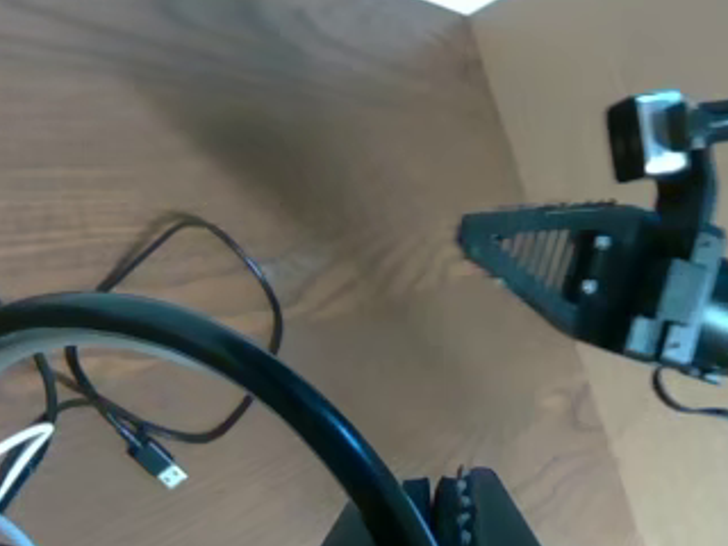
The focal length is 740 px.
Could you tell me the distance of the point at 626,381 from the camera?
3.129ft

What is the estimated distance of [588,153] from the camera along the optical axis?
3.086 ft

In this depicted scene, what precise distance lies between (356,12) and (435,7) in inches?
7.91

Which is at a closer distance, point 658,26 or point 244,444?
point 244,444

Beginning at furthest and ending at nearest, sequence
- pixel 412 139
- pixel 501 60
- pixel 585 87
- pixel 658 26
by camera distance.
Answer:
pixel 501 60, pixel 585 87, pixel 658 26, pixel 412 139

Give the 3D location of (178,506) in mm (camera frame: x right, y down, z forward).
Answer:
(-109, 138, 455)

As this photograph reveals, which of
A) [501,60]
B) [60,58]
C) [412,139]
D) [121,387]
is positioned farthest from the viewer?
[501,60]

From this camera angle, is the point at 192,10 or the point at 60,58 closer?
the point at 60,58

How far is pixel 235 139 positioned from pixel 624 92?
1.799 ft

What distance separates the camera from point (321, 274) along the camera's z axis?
617mm

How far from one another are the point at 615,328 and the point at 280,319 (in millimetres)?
298

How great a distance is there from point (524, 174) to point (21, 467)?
0.76 metres

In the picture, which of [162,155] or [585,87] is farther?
[585,87]

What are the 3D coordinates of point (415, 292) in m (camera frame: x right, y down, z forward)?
(0.051, 0.018, 0.716)

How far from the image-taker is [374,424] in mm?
614

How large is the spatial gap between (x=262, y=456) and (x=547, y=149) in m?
0.63

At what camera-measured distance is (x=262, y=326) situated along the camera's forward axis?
55.0cm

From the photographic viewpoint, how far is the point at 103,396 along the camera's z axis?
438mm

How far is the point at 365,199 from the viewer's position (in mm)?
698

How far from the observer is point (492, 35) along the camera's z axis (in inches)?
39.19

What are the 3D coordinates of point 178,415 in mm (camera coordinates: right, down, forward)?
(-114, 88, 474)

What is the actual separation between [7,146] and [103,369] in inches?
5.43

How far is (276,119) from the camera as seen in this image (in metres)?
0.63
